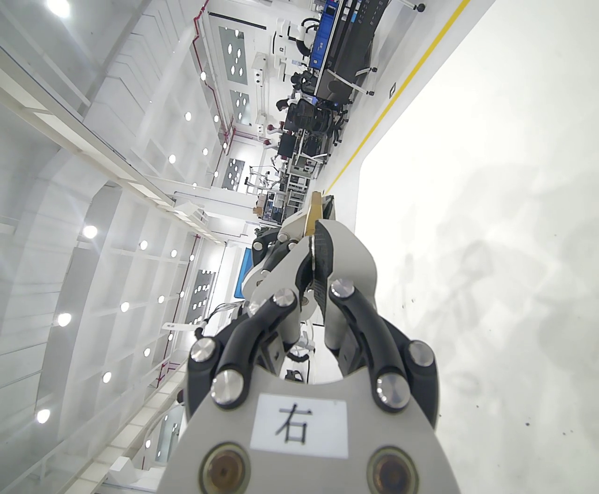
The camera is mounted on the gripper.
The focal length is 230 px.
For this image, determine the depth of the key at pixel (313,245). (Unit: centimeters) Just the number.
11.9
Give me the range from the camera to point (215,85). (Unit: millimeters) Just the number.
5577
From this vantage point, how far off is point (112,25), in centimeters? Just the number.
274.5
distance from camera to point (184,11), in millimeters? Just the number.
3764
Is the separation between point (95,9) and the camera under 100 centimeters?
no
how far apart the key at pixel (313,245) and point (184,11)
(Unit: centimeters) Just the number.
587.1
